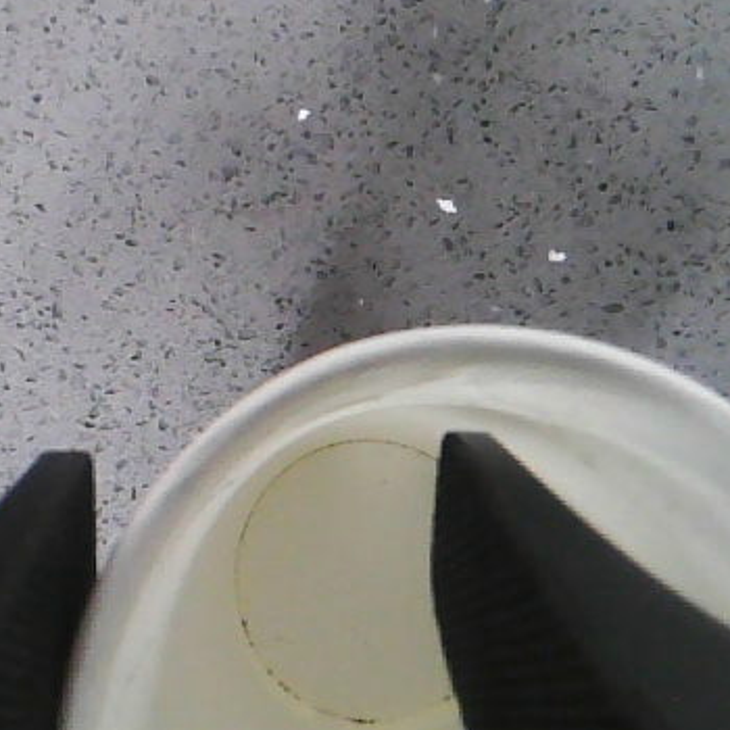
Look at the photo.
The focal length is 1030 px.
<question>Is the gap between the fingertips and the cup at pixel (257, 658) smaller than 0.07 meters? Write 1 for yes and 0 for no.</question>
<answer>0</answer>
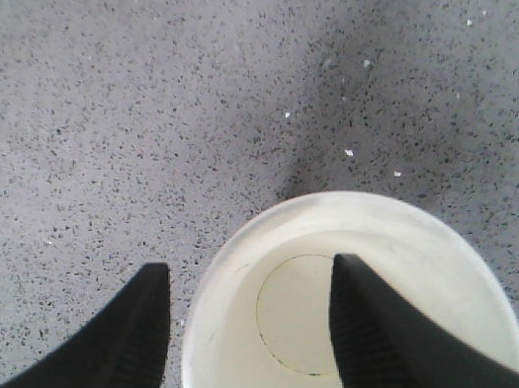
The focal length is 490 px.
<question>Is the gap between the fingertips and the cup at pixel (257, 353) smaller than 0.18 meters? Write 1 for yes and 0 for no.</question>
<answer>1</answer>
